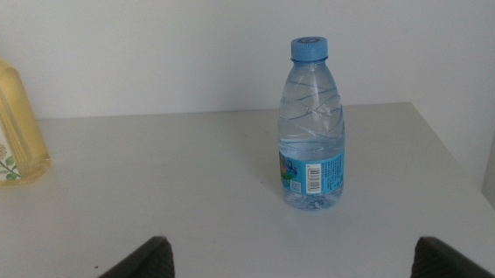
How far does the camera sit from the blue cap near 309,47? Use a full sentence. Relative to the camera, the blue cap near 309,47 sits at a depth of 323 mm.
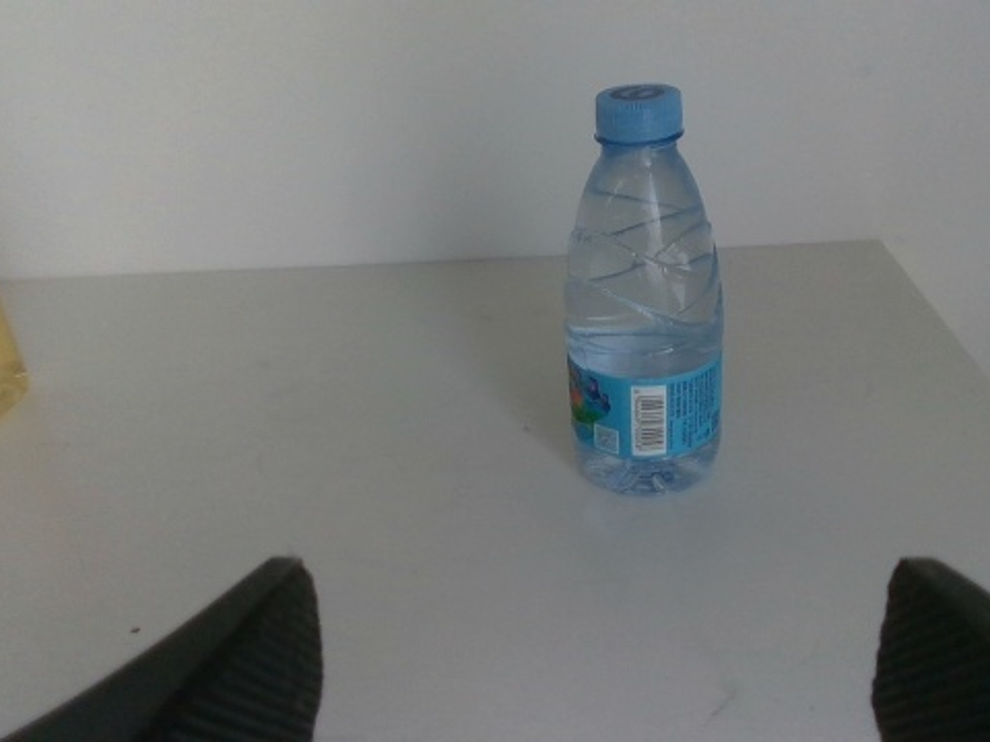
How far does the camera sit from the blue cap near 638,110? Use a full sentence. Relative to the camera, the blue cap near 638,110 sits at a depth of 322 mm.
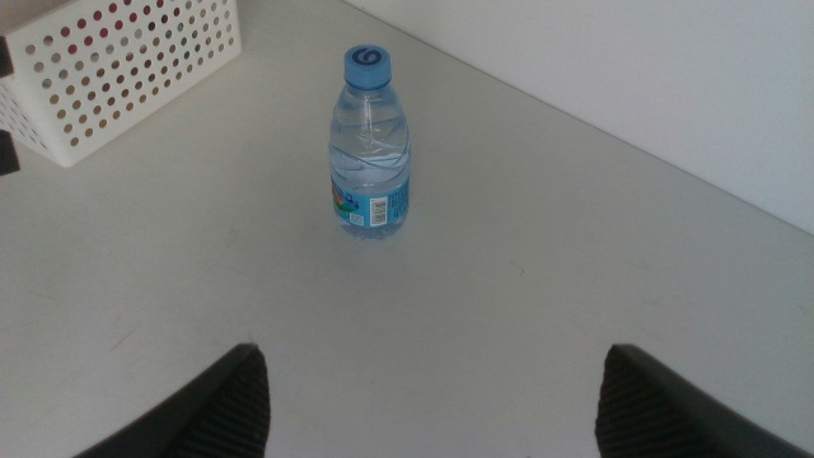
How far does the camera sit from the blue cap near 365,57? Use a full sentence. Relative to the camera, the blue cap near 365,57 sits at a depth of 385 mm.
